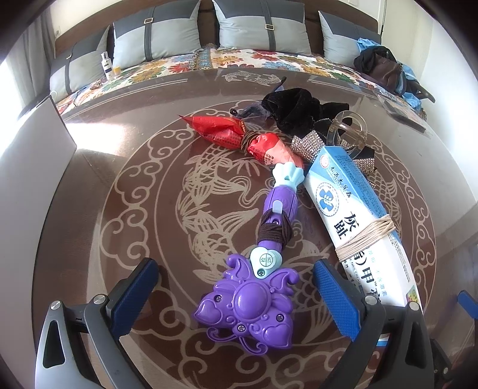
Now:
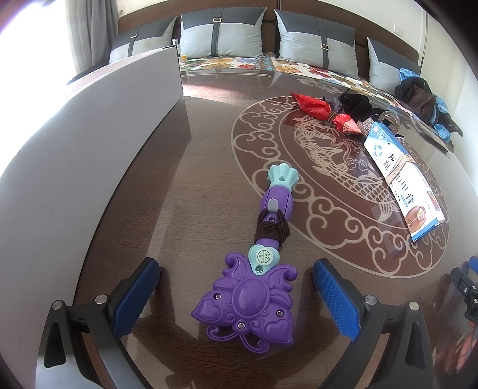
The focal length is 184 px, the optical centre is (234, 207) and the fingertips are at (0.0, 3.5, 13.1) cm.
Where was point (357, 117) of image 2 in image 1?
[293, 129]
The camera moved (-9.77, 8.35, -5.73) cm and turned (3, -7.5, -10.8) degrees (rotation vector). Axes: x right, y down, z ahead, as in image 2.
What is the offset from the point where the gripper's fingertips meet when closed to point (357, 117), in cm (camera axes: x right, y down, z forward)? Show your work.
Same point in image 1: (293, 129)
Lens distortion: too large to triangulate
Depth by eye ≈ 20.7 cm
Right of the camera ≈ 18.6 cm
Down from the camera ≈ -13.6 cm
Offset = (right, down, depth) - fingertips = (18.6, -13.6, 20.7) - (0.0, 3.5, 13.1) = (18.6, -17.1, 7.6) cm
Between the fingers? no
